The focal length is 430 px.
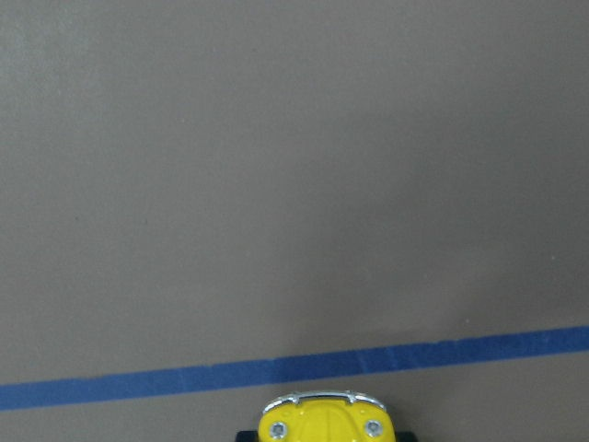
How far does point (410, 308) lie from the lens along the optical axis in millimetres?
173

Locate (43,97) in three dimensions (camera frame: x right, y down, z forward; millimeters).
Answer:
(-103, -51, 174)

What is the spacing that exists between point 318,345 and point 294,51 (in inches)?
4.76

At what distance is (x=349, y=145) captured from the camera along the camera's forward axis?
0.175 m

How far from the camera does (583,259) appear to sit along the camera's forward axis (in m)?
0.174

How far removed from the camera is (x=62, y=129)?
0.174 metres

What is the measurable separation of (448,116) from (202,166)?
103 mm

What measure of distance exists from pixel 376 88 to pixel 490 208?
6.8 cm

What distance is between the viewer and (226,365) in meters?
0.171

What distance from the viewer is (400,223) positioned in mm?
174

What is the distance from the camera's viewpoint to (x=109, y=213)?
0.568ft

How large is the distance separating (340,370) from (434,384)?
3.9cm

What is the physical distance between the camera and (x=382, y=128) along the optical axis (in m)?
0.176

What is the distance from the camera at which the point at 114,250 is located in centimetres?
17.2

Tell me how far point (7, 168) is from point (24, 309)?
0.058 meters

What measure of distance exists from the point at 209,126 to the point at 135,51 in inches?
1.72

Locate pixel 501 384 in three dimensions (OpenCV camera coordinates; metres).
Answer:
(0.083, 0.065, 0.172)

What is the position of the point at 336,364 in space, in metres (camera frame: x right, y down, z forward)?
(0.017, 0.057, 0.171)
